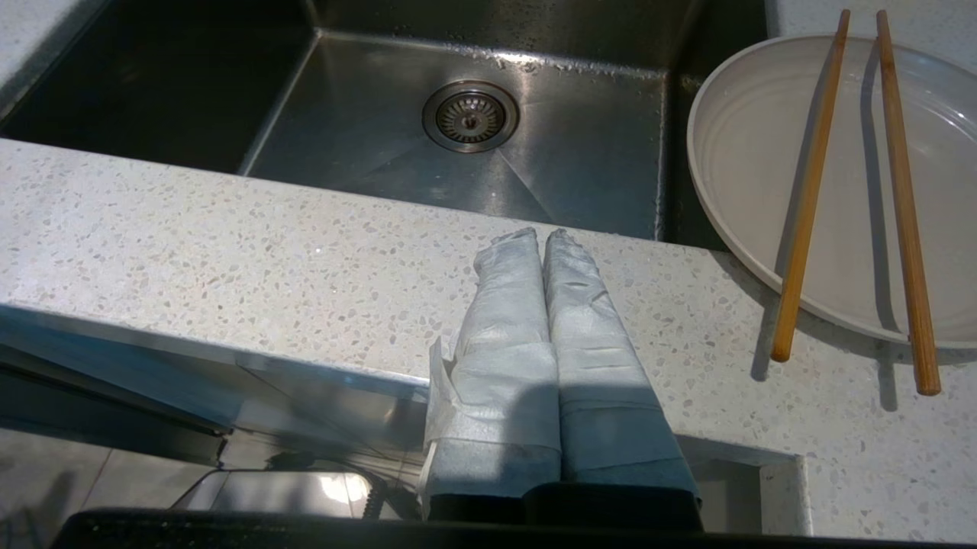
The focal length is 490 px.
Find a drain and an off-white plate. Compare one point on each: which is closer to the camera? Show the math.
Drain: at (469, 117), depth ≈ 59.6 cm
Off-white plate: at (751, 107), depth ≈ 28.6 cm
Comparison: 28.6 < 59.6
Closer: off-white plate
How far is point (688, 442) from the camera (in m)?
0.22
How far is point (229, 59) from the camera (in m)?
0.52
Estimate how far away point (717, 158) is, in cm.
26.4
